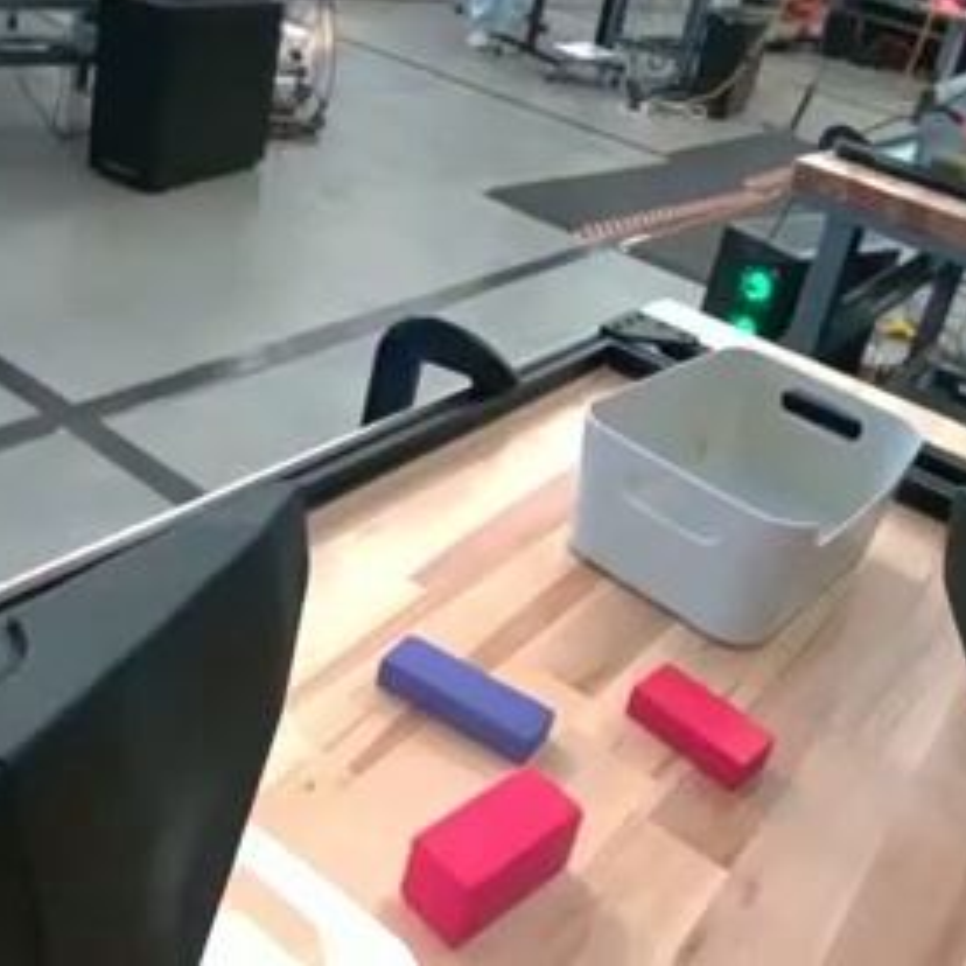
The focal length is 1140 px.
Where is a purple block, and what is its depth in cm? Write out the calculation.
Location: (425, 673)
Edge pixels: (385, 655), (542, 740)
Size in pixels = sqrt((542 - 385)**2 + (740 - 655)**2) = 179 px
Actual size ~ 7.7 cm
Depth = focal length * actual size / size in pixels = 1140 * 7.7 / 179 = 49.0 cm
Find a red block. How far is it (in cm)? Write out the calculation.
Location: (488, 855)
Edge pixels: (458, 808), (523, 895)
Size in pixels = sqrt((523 - 458)**2 + (895 - 808)**2) = 109 px
Actual size ~ 3.9 cm
Depth = focal length * actual size / size in pixels = 1140 * 3.9 / 109 = 40.8 cm
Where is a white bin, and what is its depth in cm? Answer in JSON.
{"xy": [743, 463], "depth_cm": 73.7}
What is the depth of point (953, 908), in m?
0.453
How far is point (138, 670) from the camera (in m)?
0.070
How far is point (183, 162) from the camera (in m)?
3.498
